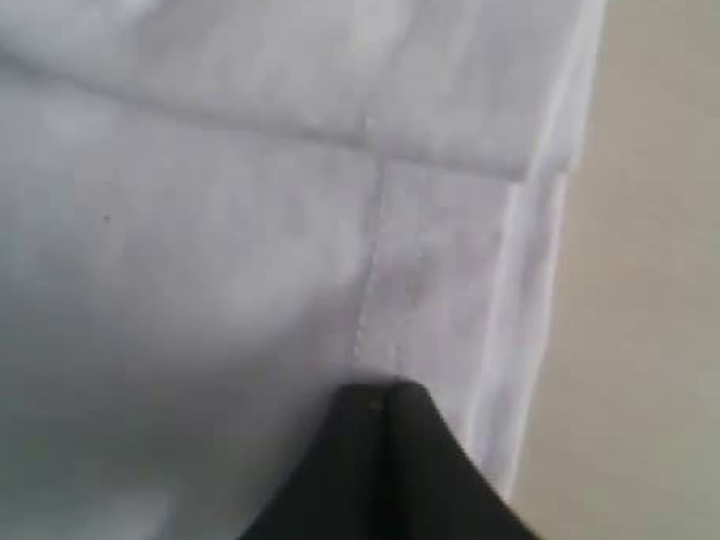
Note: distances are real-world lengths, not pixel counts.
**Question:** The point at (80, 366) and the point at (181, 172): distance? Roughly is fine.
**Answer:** 3cm.

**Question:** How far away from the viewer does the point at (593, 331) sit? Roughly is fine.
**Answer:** 12cm.

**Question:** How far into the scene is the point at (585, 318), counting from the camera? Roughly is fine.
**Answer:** 12cm.

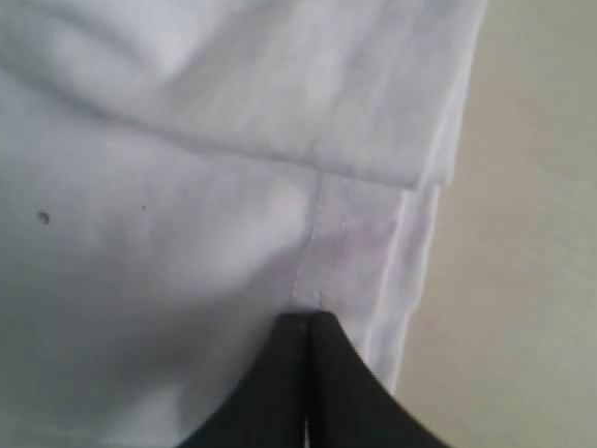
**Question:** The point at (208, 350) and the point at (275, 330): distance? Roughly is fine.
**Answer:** 2cm.

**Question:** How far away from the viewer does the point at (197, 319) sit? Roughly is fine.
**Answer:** 12cm.

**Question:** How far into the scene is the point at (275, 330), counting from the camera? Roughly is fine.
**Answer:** 11cm.

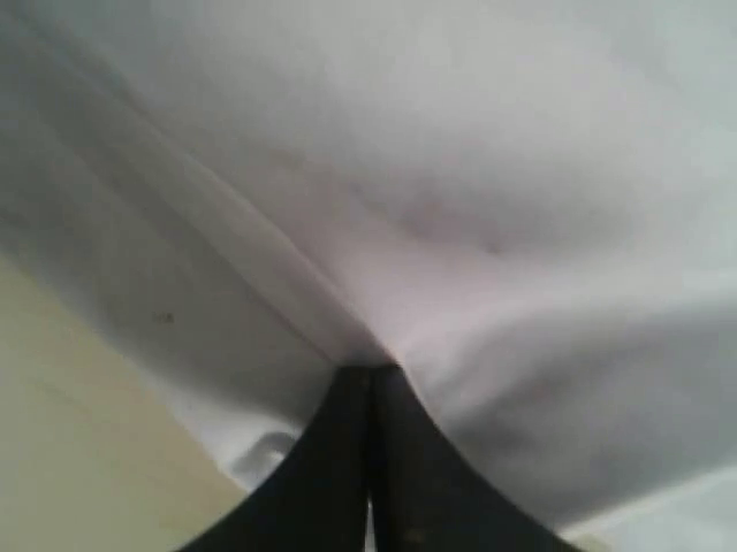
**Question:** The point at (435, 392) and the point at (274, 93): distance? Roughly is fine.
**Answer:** 7cm.

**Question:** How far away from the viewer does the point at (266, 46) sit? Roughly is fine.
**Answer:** 10cm.

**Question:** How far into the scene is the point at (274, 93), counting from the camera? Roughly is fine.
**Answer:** 11cm.

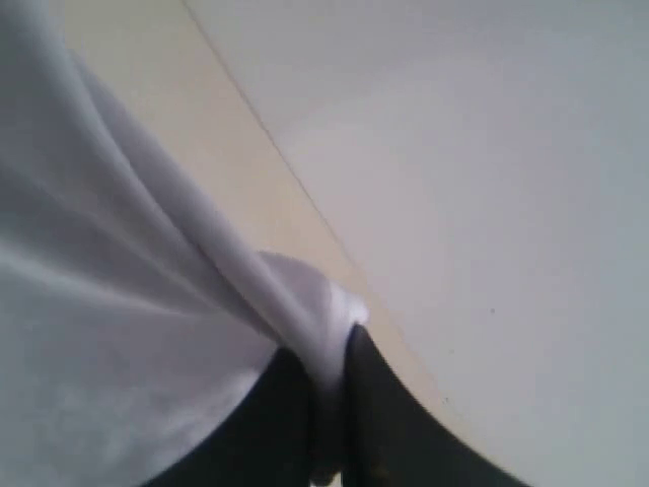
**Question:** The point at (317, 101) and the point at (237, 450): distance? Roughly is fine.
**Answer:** 26cm.

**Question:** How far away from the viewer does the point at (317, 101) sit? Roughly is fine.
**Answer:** 30cm.

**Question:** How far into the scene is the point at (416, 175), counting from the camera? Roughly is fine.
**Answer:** 29cm.

